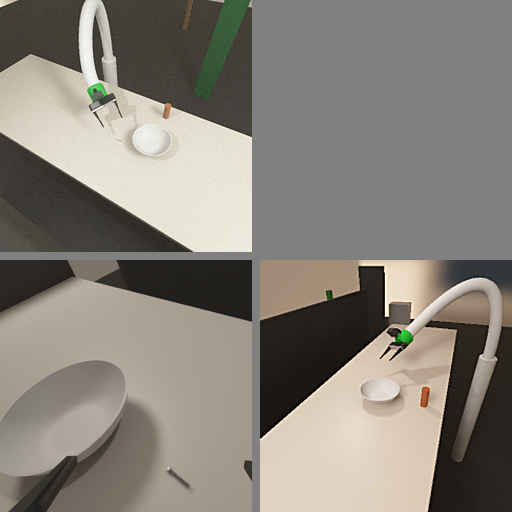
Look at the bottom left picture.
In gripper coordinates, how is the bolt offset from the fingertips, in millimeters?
Right 15 mm; down 59 mm; forward 70 mm.
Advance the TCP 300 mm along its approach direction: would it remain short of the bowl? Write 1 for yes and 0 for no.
0
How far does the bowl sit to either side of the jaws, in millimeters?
Left 131 mm.
